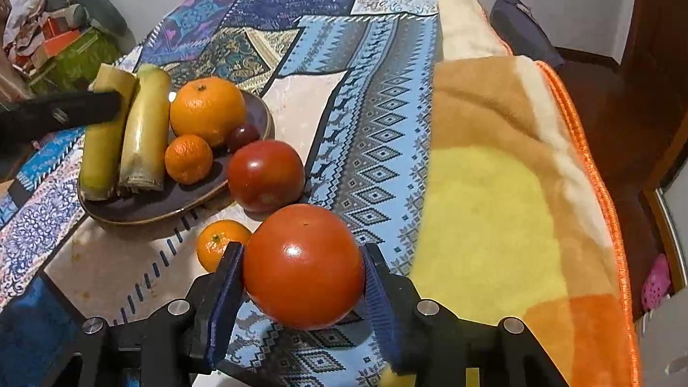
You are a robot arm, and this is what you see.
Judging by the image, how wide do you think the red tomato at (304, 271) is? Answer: 4.5cm
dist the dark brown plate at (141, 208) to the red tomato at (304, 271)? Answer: 17.1cm
